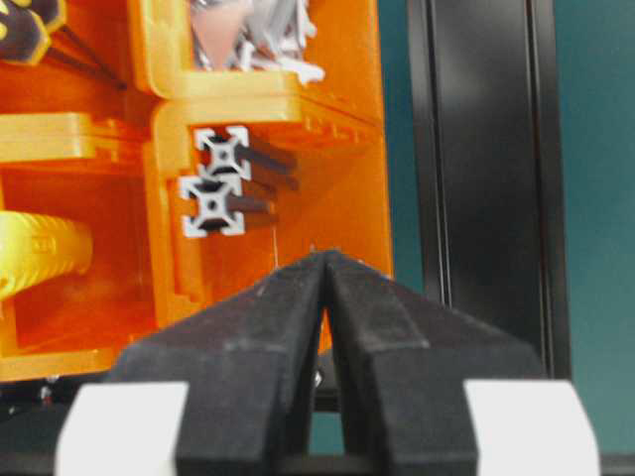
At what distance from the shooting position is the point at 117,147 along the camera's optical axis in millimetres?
305

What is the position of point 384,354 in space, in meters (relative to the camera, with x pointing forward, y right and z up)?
(0.089, 0.010, -0.015)

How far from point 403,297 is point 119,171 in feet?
0.856

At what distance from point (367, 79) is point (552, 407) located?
1.050 ft

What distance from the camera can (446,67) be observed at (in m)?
0.377

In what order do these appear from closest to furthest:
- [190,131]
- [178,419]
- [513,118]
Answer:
[178,419] → [190,131] → [513,118]

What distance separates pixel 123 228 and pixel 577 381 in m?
0.299

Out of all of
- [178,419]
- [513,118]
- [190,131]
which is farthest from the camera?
[513,118]

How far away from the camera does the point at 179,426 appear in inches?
2.94

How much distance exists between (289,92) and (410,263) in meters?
0.172

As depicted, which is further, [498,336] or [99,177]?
[99,177]

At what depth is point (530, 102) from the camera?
14.39 inches

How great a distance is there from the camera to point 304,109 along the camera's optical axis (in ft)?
0.860

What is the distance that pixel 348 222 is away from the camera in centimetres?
38.8

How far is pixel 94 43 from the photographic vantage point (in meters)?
0.384

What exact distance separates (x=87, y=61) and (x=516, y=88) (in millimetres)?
247

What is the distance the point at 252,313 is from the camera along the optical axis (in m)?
0.099

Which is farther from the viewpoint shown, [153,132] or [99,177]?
[99,177]

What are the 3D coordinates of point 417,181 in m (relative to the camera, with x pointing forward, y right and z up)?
(0.380, 0.061, 0.039)

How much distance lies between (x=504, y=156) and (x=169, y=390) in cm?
32.9

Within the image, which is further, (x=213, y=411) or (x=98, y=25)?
(x=98, y=25)

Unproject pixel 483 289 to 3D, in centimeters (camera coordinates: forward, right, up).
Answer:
(38.1, 10.0, -2.5)

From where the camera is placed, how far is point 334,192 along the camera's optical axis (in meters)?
0.389
